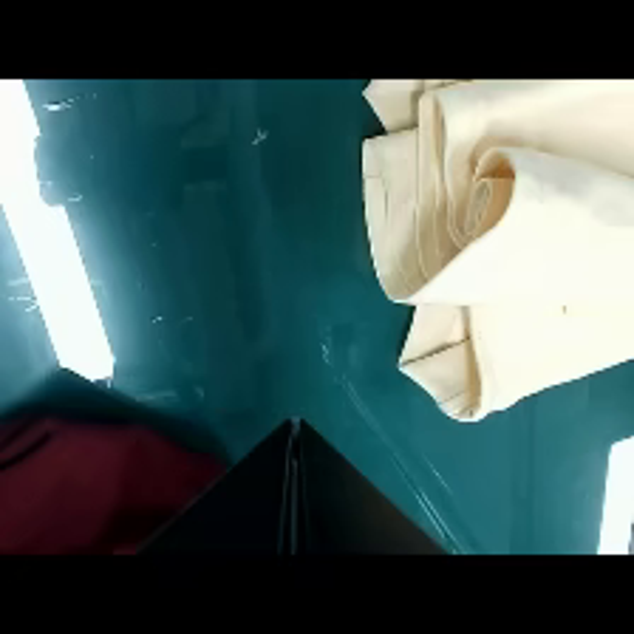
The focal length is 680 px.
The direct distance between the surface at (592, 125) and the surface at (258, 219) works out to 154 millimeters.
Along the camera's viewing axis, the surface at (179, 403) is 333 millimeters out.
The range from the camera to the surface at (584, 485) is 417 millimeters.
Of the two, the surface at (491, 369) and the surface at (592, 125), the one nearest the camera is the surface at (592, 125).
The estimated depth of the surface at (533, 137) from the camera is 299 millimeters.
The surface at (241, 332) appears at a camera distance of 325 millimeters.
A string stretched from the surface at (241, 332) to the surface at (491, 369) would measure 131 millimeters.
